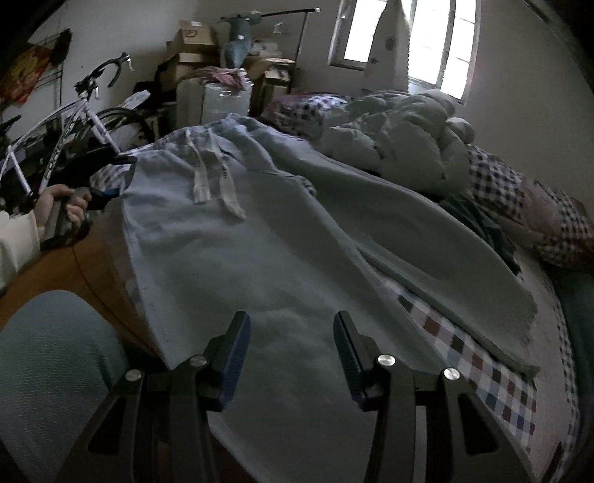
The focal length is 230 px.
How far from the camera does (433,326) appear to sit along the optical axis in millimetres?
252

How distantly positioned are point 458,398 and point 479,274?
37.3 cm

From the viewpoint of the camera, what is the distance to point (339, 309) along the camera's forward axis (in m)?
0.259

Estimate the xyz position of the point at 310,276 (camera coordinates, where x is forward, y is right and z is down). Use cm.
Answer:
(28.7, 2.2, 2.3)

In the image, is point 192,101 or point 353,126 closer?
point 353,126

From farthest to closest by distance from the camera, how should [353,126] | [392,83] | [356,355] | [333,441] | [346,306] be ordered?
[392,83], [353,126], [346,306], [333,441], [356,355]

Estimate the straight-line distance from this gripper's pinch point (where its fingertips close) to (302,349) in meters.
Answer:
0.113

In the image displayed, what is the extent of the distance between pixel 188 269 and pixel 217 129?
399 millimetres

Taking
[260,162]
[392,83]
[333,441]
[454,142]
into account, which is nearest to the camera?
[333,441]

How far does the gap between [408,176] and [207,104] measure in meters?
1.134

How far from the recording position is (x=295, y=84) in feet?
4.366

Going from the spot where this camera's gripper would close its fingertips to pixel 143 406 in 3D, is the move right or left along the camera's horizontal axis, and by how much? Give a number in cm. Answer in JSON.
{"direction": "left", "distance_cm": 5.1}

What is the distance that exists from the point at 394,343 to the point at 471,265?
0.772 feet

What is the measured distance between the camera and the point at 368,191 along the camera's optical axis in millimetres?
395

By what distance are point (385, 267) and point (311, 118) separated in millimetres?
872

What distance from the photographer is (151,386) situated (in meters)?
0.062

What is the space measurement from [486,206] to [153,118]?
6.473 feet

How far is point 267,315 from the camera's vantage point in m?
0.250

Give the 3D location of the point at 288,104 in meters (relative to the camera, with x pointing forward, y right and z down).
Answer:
(0.947, -0.022, -0.758)

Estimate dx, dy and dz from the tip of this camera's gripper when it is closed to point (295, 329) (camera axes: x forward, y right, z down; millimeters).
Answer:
(111, 2, 41)

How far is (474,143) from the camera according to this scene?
739 millimetres

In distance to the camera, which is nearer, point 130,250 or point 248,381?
point 248,381

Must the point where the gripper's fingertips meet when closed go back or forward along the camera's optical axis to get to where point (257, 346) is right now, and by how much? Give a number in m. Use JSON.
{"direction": "forward", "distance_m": 0.096}

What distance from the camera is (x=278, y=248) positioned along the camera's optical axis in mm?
313

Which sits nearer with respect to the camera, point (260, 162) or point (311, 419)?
point (311, 419)

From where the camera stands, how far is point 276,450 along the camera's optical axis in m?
0.164

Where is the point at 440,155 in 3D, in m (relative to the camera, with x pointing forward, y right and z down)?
(0.504, 0.420, -0.293)
